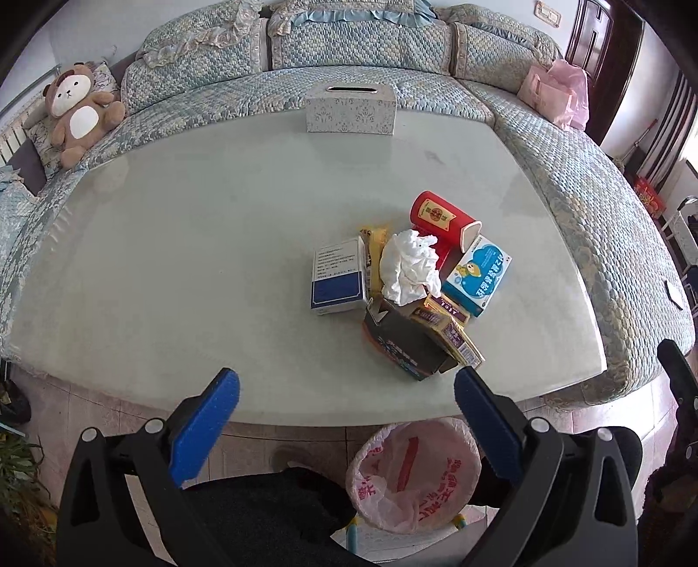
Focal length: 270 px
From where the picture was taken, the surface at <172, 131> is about 72 centimetres away.
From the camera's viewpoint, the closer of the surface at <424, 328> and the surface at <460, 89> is the surface at <424, 328>.
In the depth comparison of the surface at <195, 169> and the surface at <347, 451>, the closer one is the surface at <195, 169>.
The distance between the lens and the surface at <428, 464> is 55 centimetres.
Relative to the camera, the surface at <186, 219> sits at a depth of 39 centimetres.
